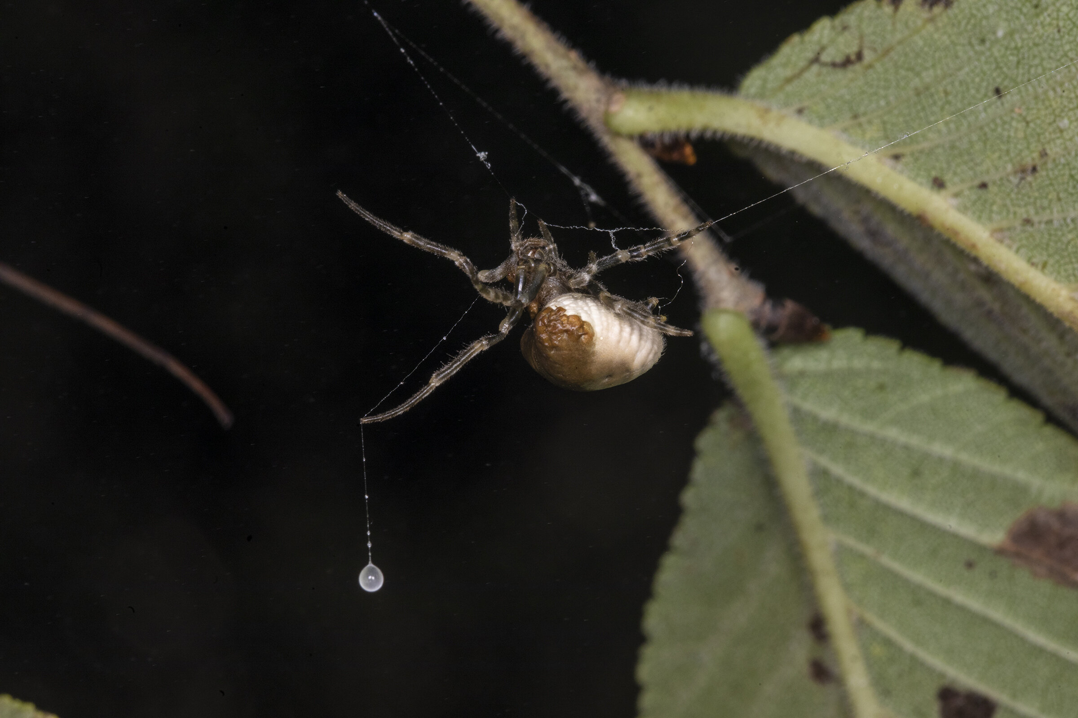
The real width of the bolas spider at pixel column 558, row 311 is roughly 1 cm.
The span of the bolas spider at pixel column 558, row 311 along its longest direction is 2 cm.
